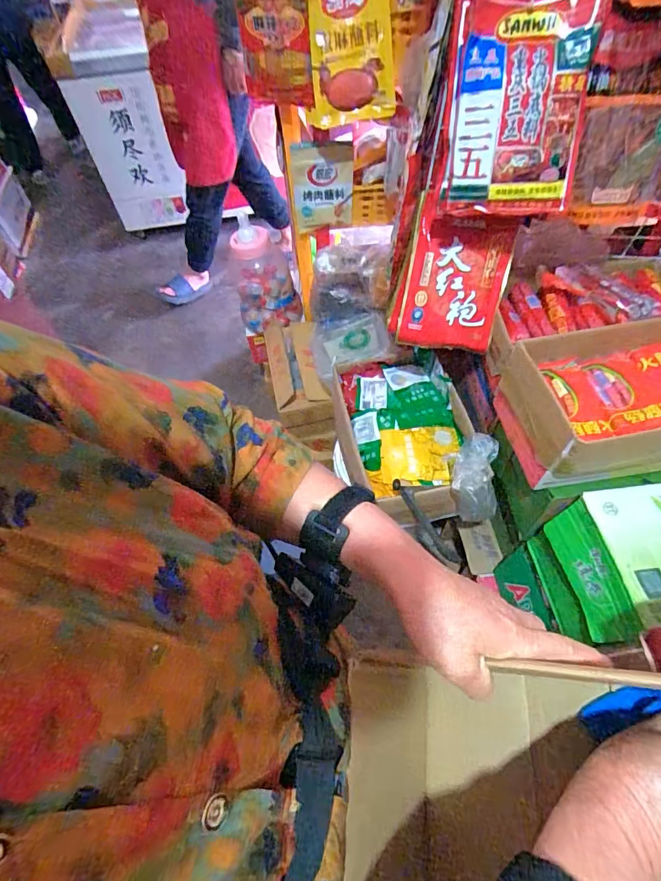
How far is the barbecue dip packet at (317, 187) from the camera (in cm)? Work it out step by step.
Edges: (310, 142), (310, 231)
Physical span ≈ 23.0 cm
Span in pixels = 231 - 142 = 89 px
Focal length ≈ 440 px
Distance = focal length × physical span / span in pixels = 440 × 23.0 / 89 = 113.7 cm
